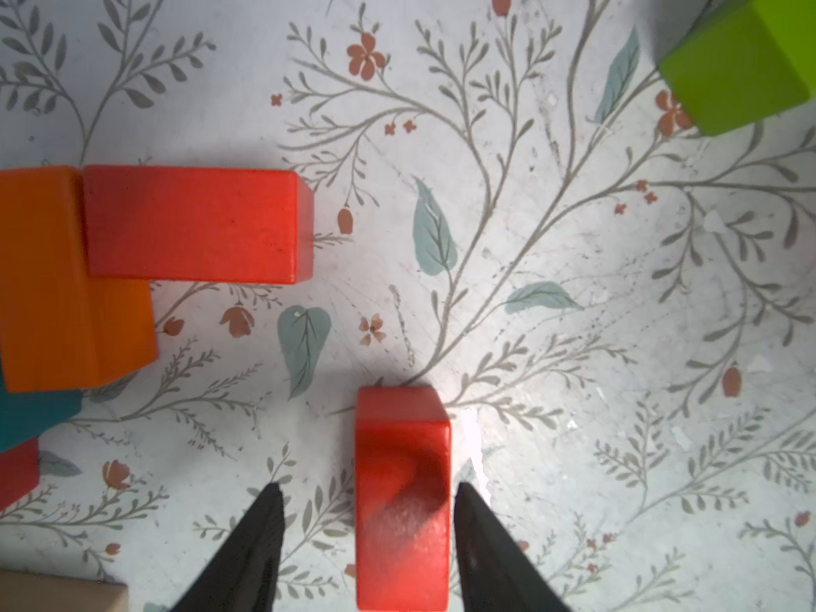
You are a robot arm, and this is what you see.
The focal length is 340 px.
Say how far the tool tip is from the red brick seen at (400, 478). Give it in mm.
Something like 11 millimetres.
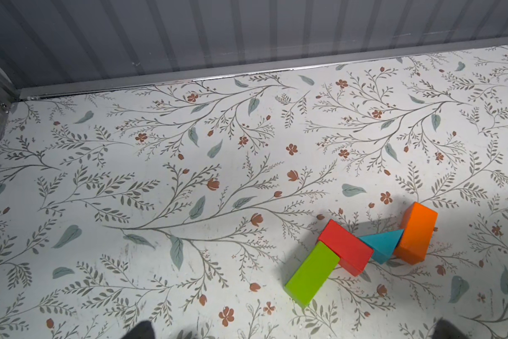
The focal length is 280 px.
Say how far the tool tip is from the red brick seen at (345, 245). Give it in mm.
Something like 228 millimetres.
